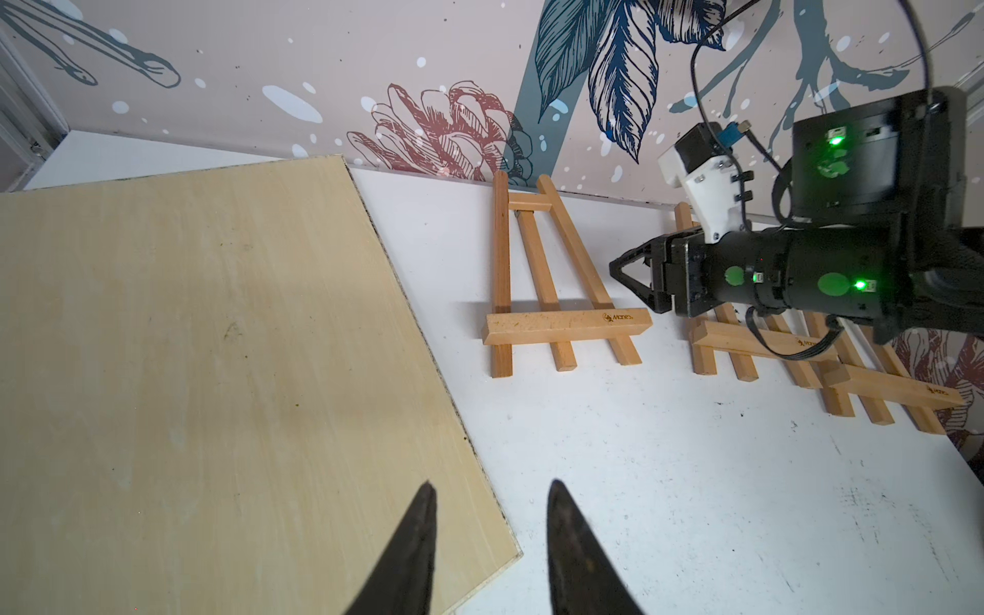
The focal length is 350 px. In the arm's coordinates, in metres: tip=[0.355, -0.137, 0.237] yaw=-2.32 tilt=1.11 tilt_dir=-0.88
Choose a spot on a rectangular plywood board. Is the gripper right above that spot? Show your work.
Rectangular plywood board: pixel (230, 424)
Spot straight below the gripper: (417, 540)
Gap right in the image: about -0.150 m
Gap up in the image: about 0.067 m
Image right, in the arm's axes = (cos(yaw), sin(yaw)) = (cos(-2.32), sin(-2.32)) = (-0.681, -0.732)
Image up, in the arm's axes = (-sin(yaw), cos(yaw)) = (0.732, -0.681)
Move = gap right * image right + gap up * image up = -0.150 * (-0.681, -0.732) + 0.067 * (0.732, -0.681) = (0.151, 0.064) m
Goal = tip + move = (0.355, -0.137) + (0.151, 0.064) = (0.506, -0.073) m
Distance to move = sqrt(0.151^2 + 0.064^2) = 0.164 m
Lined up (within 0.02 m)? 0.164 >= 0.02, so no
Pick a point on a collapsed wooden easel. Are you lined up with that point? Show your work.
Collapsed wooden easel: pixel (555, 325)
Spot straight below the gripper: (417, 540)
Gap right in the image: about 0.114 m
Gap up in the image: about 0.172 m
Image right, in the arm's axes = (cos(yaw), sin(yaw)) = (cos(-2.32), sin(-2.32)) = (-0.681, -0.732)
Image up, in the arm's axes = (-sin(yaw), cos(yaw)) = (0.732, -0.681)
Move = gap right * image right + gap up * image up = 0.114 * (-0.681, -0.732) + 0.172 * (0.732, -0.681) = (0.048, -0.201) m
Goal = tip + move = (0.355, -0.137) + (0.048, -0.201) = (0.403, -0.338) m
Distance to move = sqrt(0.048^2 + (-0.201)^2) = 0.207 m
Lined up (within 0.02 m)? 0.207 >= 0.02, so no
